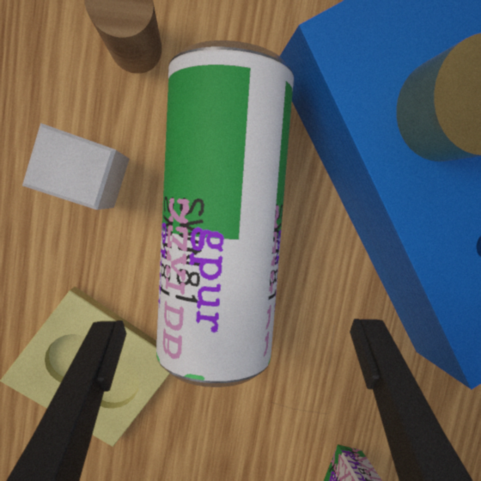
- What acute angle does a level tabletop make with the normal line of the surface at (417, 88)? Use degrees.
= 0
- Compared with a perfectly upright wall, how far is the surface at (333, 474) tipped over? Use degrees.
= 0
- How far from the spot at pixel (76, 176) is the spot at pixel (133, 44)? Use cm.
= 5.7
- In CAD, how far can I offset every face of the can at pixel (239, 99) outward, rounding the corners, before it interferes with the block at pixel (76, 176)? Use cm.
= 1.9
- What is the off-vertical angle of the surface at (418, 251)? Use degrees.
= 90
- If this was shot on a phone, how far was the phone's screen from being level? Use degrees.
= 11
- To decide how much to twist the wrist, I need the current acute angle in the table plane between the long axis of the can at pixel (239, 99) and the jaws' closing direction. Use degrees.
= 86
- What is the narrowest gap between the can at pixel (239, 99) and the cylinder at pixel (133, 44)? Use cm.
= 1.2
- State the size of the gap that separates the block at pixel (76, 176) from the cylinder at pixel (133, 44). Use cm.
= 3.9
